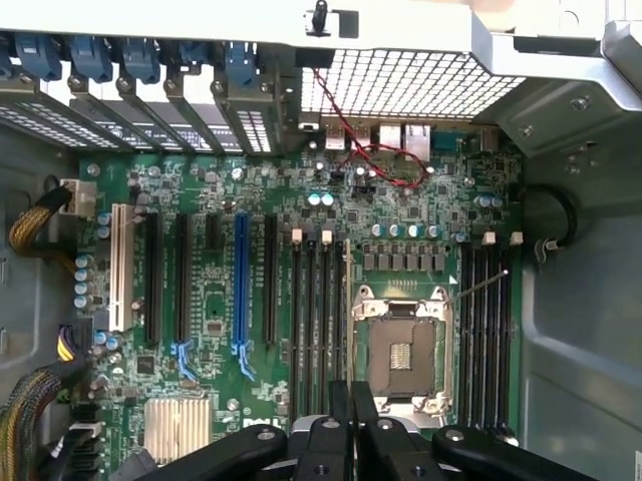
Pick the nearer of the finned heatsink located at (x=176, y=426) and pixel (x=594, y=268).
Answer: Pixel (x=594, y=268).
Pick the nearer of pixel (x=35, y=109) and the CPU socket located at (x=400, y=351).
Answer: Pixel (x=35, y=109).
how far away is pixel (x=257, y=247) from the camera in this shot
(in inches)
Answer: Roughly 11.2 in.
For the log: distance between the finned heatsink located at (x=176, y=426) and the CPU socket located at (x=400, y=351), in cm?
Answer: Roughly 16.8 cm.
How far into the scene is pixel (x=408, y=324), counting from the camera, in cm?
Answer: Roughly 29.0 cm.
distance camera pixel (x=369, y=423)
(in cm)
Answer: Roughly 10.5 cm.
